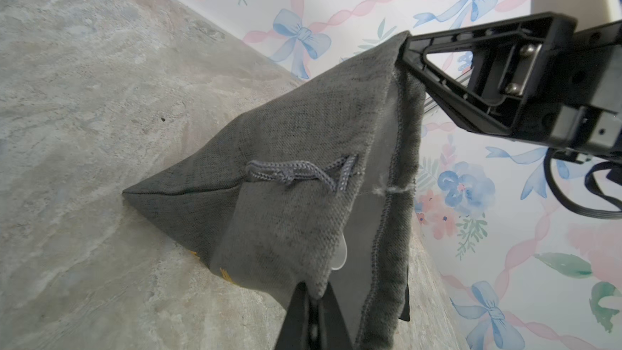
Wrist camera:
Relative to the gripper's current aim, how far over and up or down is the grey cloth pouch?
Aiming the tool tip at the grey cloth pouch without moving forward requires 13 mm to the right and 40 mm up.
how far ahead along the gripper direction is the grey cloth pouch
Along the tool axis, the grey cloth pouch sits beyond the tool tip by 28 mm.
